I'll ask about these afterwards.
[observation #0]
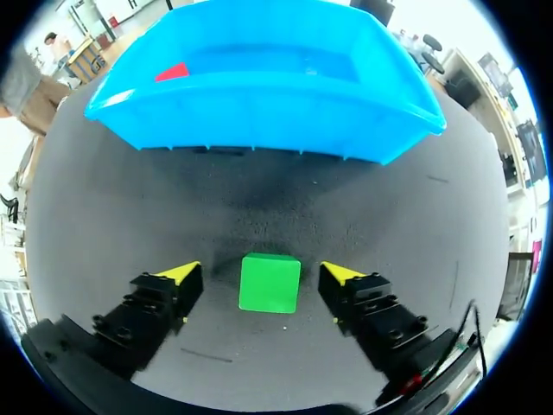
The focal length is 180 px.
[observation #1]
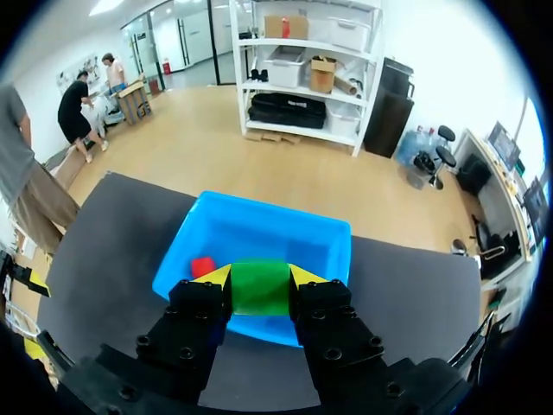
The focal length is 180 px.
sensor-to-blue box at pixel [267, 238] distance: 297 millimeters
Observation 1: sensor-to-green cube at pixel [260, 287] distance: 97 millimeters
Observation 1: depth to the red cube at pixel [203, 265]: 239 millimeters
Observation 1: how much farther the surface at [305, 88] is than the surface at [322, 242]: 934 millimeters
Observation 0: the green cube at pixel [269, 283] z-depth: 86 millimeters
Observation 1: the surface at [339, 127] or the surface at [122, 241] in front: the surface at [122, 241]
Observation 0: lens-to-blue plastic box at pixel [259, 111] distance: 85 millimeters
